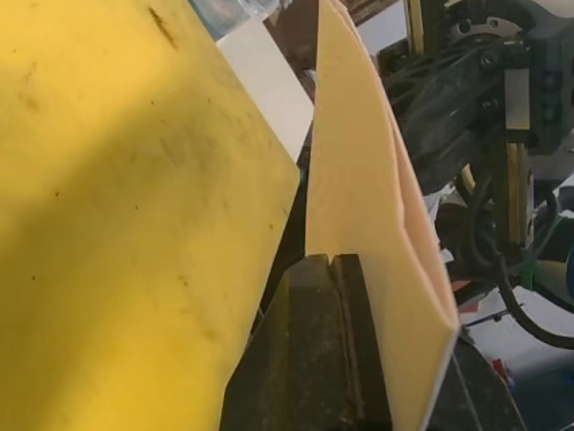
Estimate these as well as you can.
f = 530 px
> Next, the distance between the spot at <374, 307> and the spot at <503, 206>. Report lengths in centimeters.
about 13.6 cm
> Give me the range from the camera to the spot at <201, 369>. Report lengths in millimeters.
about 240 mm
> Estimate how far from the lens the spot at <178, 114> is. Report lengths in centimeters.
about 32.9 cm
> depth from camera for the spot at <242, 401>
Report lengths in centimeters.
about 6.1 cm
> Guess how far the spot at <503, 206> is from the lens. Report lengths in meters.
about 0.186 m
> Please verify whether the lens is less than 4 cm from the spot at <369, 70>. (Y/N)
N
